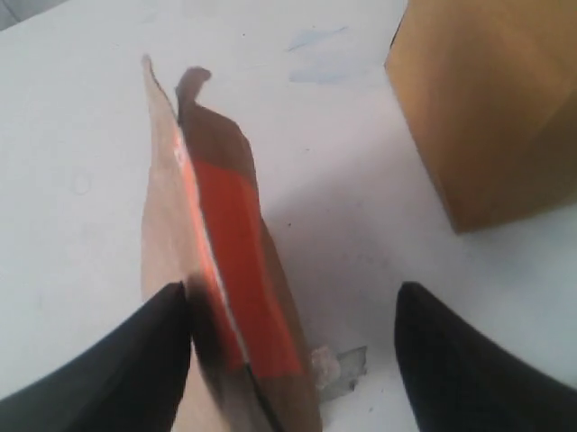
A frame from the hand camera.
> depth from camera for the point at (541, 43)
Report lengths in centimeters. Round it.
approx. 17 cm
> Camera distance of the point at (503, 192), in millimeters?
approx. 231 mm
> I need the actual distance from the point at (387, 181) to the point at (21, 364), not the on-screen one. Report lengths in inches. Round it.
approx. 10 in
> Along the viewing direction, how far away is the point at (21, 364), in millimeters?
approx. 268 mm
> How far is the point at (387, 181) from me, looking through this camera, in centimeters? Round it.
approx. 30 cm
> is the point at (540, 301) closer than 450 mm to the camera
yes
